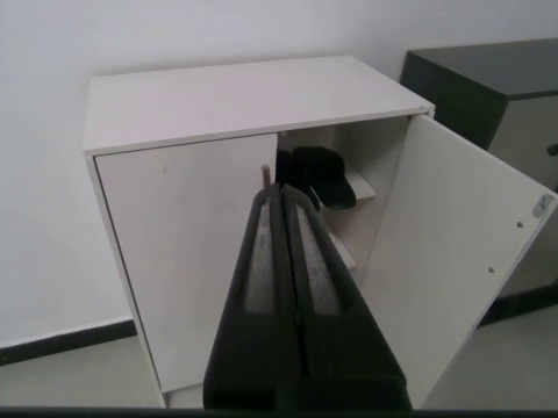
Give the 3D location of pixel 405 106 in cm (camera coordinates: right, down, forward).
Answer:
(17.6, -14.5, 55.5)

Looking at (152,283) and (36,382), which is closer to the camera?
(152,283)

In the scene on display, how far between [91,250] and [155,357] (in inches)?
11.43

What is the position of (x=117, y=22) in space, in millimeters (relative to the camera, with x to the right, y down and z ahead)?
(-253, -293, 586)

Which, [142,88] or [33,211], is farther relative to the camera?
[33,211]

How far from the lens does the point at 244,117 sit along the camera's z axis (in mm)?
497

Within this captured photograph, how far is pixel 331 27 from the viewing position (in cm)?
71.3

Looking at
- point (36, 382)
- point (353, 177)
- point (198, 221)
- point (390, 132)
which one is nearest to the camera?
point (198, 221)

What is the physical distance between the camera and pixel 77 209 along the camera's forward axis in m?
0.749

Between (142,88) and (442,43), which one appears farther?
(442,43)

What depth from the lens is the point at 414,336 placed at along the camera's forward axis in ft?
2.294

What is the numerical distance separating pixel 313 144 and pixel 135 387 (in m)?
0.737

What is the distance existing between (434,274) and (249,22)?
51.7 centimetres

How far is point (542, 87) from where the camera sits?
0.660 m

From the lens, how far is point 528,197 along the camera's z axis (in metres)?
0.456

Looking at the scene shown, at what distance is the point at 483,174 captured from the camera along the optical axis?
506 mm

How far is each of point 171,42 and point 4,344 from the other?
83.8 centimetres

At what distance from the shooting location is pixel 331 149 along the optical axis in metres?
0.873

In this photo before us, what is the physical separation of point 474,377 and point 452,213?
83.7cm

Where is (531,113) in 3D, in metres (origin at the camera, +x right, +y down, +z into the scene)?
(0.410, -0.156, 0.656)

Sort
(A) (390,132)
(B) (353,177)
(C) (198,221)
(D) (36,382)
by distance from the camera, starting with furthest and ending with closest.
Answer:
(D) (36,382) > (B) (353,177) > (A) (390,132) > (C) (198,221)

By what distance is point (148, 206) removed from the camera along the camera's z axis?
48.9cm

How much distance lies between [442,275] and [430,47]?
1.578ft
